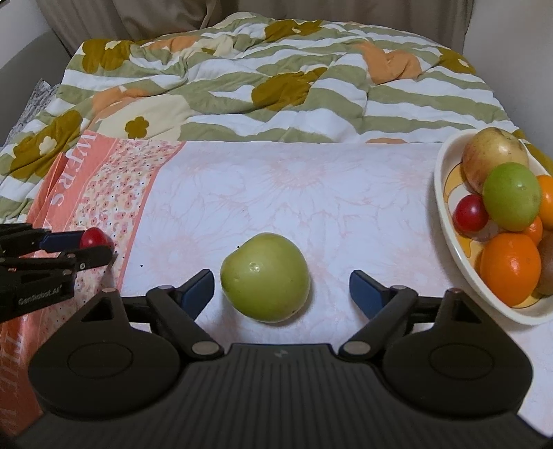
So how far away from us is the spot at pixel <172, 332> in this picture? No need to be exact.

0.06 m.

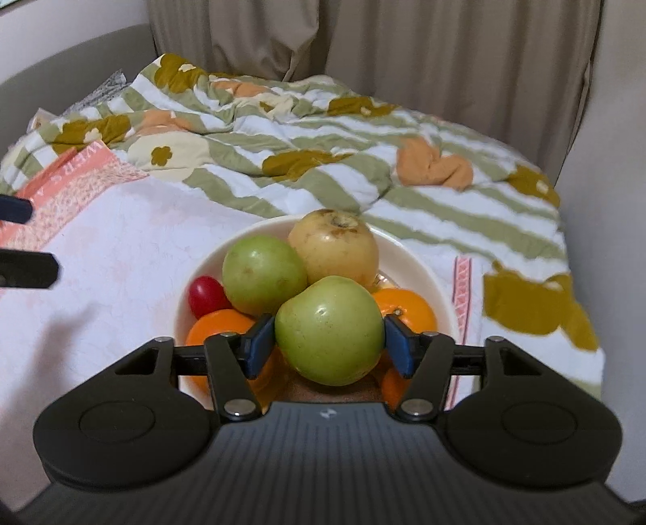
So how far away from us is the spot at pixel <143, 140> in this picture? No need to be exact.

0.73 m.

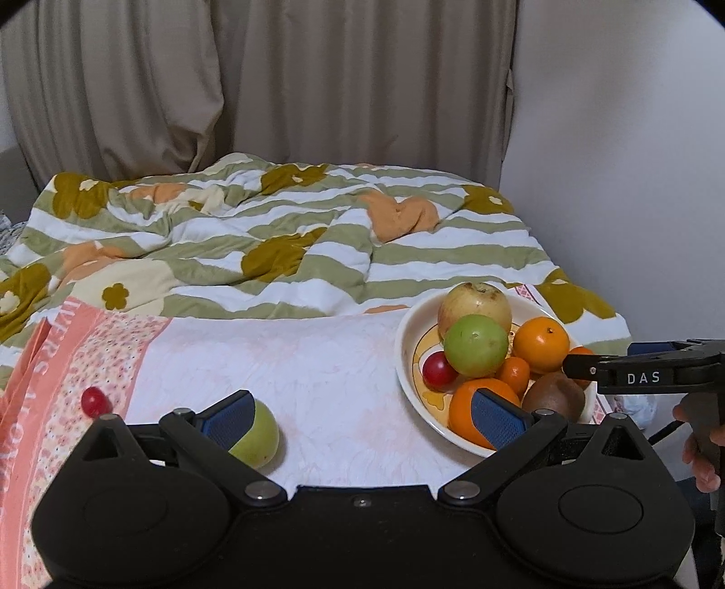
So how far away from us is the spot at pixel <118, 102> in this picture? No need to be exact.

0.82 m.

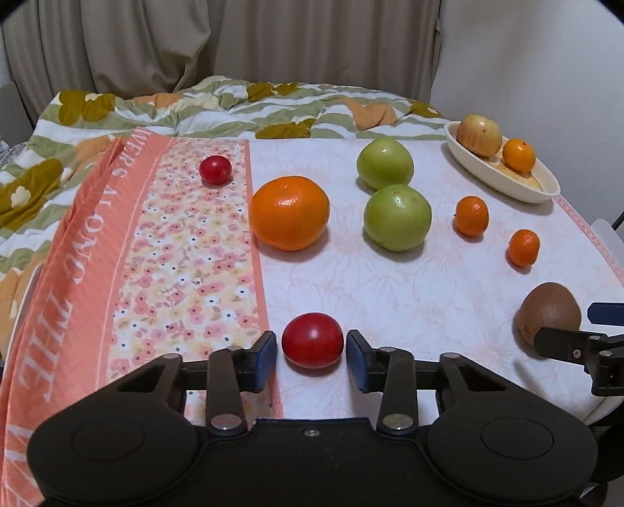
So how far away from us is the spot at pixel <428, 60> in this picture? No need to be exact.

1.08 m.

